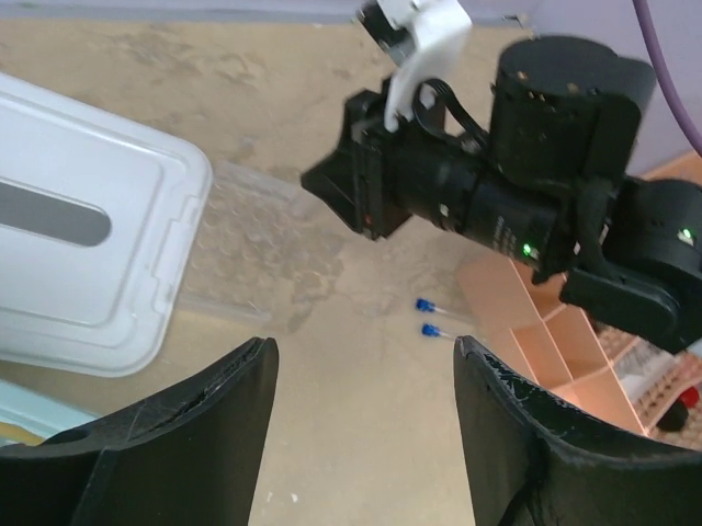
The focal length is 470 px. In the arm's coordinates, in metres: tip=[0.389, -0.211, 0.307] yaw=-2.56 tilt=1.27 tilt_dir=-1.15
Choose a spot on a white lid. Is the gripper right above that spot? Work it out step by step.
White lid: at (63, 191)
Spot straight below the gripper: (217, 417)
Offset right in the image ~ -0.141 m
Offset up in the image ~ 0.162 m
Image right, in the arm's axes = (cos(yaw), sin(yaw)) = (cos(-2.56), sin(-2.56)) = (-0.836, -0.549)
Image up, in the arm's axes = (-sin(yaw), cos(yaw)) = (0.549, -0.836)
Move = offset right * image right + offset up * image up = -0.141 * (-0.836, -0.549) + 0.162 * (0.549, -0.836) = (0.207, -0.058) m
New position = tip + move = (0.389, -0.211) + (0.207, -0.058) = (0.596, -0.269) m
Length of the move = sqrt(0.207**2 + (-0.058)**2) = 0.215 m
Lined up (within 0.02 m)? 0.215 >= 0.02, so no
